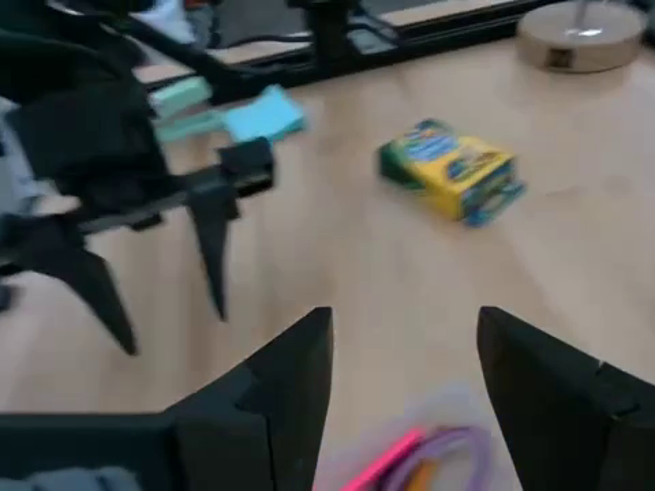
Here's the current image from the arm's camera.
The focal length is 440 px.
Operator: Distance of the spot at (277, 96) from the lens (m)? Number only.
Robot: 0.533
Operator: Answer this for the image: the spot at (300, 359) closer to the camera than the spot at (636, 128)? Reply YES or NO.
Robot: YES
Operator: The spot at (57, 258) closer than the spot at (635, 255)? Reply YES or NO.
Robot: YES
